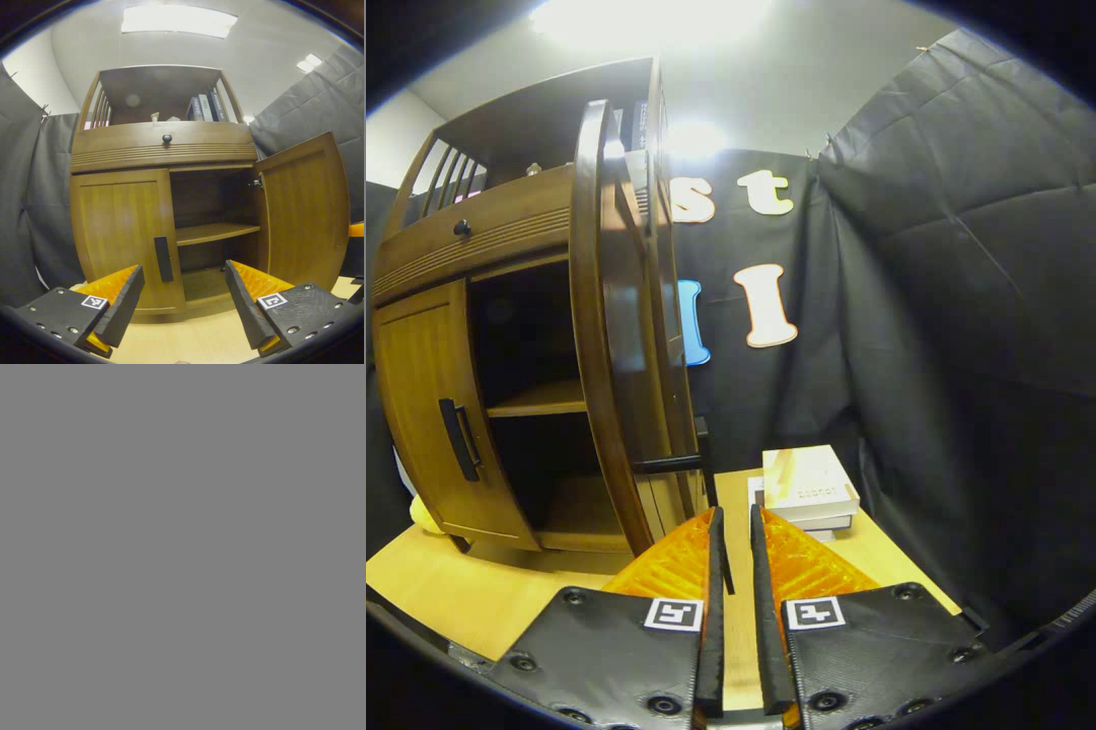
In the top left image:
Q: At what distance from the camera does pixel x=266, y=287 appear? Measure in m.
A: about 0.076 meters
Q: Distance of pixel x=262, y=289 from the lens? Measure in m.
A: about 0.074 meters
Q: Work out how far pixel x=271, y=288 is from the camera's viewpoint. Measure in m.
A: about 0.073 meters
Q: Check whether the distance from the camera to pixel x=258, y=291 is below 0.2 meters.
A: yes
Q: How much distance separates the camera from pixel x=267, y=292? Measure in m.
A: about 0.069 meters
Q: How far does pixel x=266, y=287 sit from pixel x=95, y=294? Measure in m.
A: about 0.114 meters
